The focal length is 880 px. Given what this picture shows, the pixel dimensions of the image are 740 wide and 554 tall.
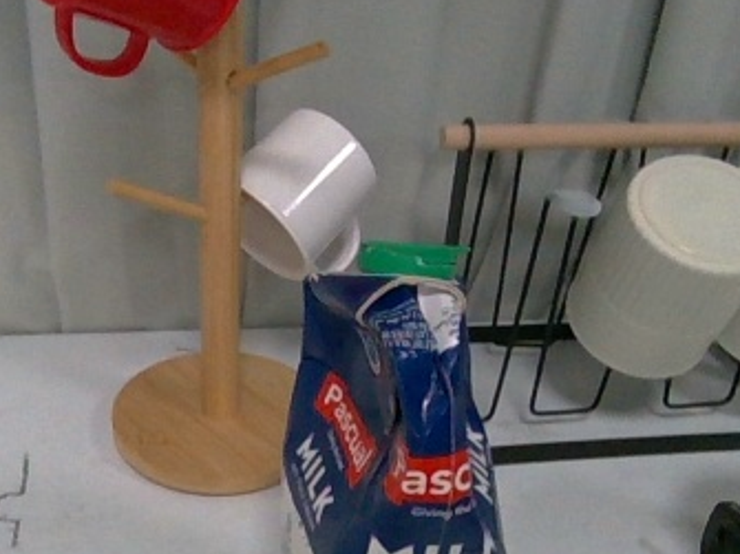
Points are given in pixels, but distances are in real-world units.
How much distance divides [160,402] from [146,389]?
0.015 metres

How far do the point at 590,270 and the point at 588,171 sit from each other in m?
0.092

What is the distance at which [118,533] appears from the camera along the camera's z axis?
1.421ft

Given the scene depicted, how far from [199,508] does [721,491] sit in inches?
11.37

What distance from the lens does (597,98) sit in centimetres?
56.4

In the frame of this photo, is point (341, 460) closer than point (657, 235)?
Yes

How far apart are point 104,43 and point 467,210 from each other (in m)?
0.246

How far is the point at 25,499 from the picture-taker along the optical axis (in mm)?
446

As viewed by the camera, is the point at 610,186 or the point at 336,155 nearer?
the point at 336,155

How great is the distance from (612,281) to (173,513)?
0.256m

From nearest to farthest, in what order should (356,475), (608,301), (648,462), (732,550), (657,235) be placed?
(732,550)
(356,475)
(657,235)
(608,301)
(648,462)

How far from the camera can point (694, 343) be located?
0.480m

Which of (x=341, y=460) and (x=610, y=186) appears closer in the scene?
(x=341, y=460)

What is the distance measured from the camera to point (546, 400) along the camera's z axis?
0.566 metres

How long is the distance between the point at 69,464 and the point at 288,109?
238mm

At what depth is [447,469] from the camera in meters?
0.245

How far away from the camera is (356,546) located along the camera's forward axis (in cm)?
26.6

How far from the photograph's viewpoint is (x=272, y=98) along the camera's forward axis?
0.504 meters

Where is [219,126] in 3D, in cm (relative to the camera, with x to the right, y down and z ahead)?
(-7.2, -7.1, 41.9)

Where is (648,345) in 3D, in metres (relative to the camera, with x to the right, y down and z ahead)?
(0.142, 0.036, 0.479)

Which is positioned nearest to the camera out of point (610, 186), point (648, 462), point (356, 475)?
point (356, 475)

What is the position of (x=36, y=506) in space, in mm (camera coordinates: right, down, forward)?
(-176, 122, 442)

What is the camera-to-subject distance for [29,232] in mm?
532
